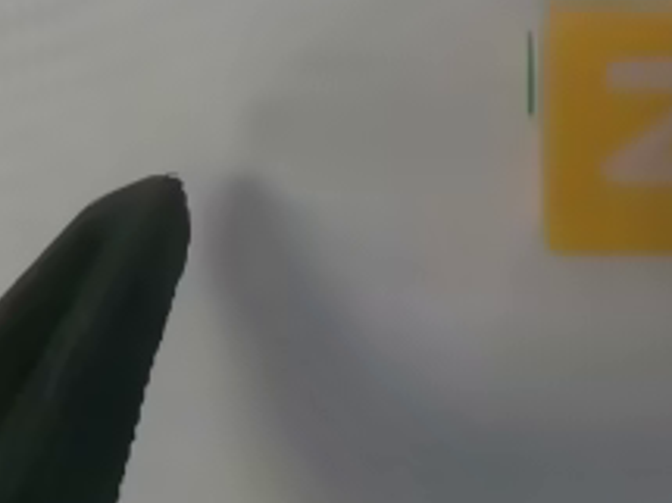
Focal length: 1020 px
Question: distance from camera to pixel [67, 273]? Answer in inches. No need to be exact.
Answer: 4 inches.

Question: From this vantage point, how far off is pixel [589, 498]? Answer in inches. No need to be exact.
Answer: 6 inches.

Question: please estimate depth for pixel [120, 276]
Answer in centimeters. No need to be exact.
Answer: 11 centimeters.

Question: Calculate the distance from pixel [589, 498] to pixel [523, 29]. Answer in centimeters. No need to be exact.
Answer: 7 centimeters.

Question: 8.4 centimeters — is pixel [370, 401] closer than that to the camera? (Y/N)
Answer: N.

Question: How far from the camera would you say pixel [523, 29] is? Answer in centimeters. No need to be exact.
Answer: 13 centimeters.

